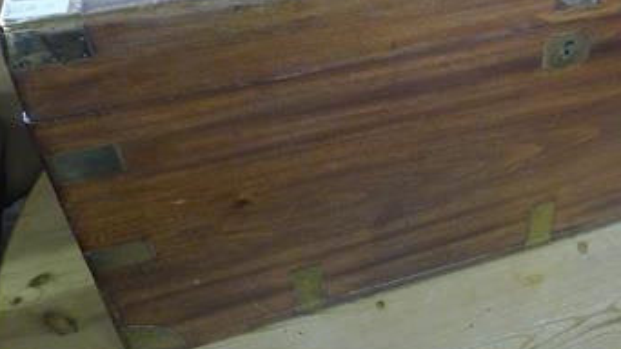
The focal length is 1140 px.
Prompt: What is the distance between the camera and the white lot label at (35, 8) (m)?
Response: roughly 0.963 metres

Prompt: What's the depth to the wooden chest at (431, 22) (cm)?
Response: roughly 107.3 centimetres

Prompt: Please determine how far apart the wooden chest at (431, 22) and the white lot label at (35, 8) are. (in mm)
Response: roughly 348 millimetres

